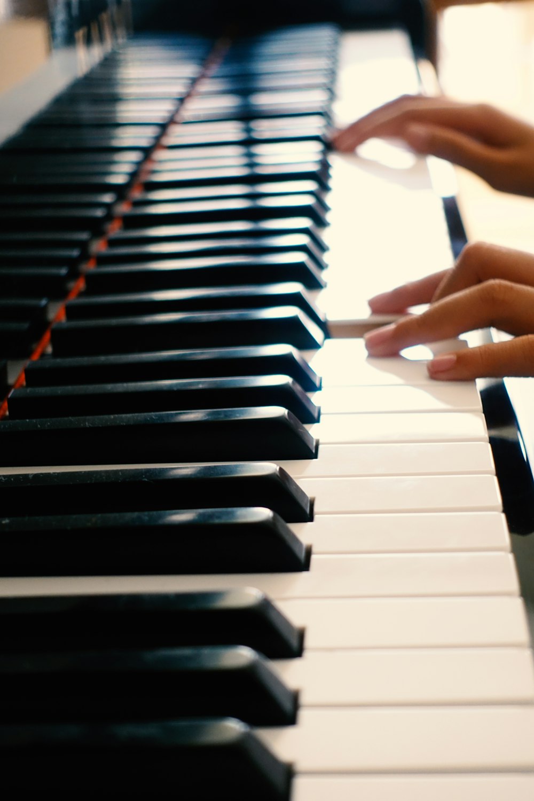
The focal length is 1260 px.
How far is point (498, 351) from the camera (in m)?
0.387
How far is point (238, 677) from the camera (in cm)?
27.6
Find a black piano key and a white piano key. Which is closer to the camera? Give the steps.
Black piano key: at (161, 397), depth ≈ 36.8 cm
White piano key: at (405, 533), depth ≈ 32.2 cm
Compare the depths: 32.2 < 36.8
Closer: white piano key
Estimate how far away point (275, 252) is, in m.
0.456
